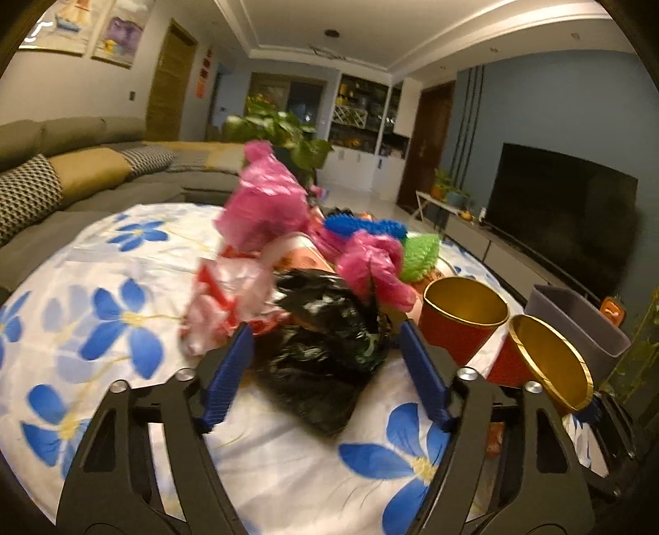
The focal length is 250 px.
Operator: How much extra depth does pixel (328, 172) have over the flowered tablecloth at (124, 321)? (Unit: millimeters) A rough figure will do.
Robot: 4660 millimetres
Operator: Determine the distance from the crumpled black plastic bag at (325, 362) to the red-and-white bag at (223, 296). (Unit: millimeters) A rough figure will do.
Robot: 82 millimetres
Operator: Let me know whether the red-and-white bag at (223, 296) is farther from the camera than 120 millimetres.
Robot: yep
